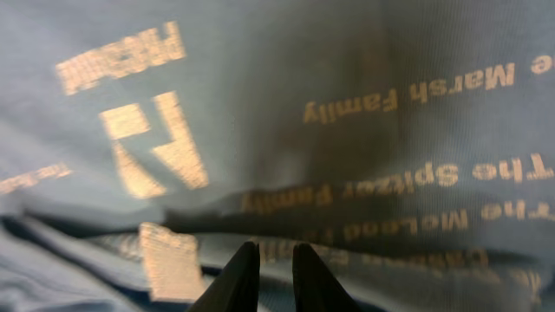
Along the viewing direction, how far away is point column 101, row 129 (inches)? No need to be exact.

5 in

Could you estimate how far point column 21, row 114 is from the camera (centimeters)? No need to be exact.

12 cm

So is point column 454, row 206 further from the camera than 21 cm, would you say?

nope

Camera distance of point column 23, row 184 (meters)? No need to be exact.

0.14 m

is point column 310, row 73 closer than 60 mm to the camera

nope

